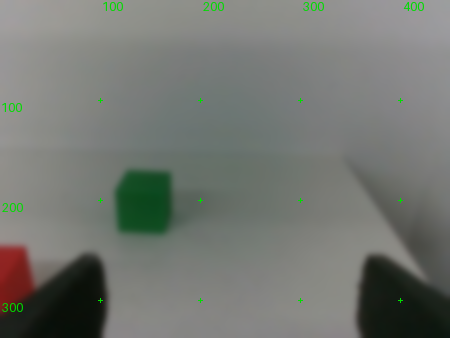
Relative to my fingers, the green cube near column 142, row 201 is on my left.
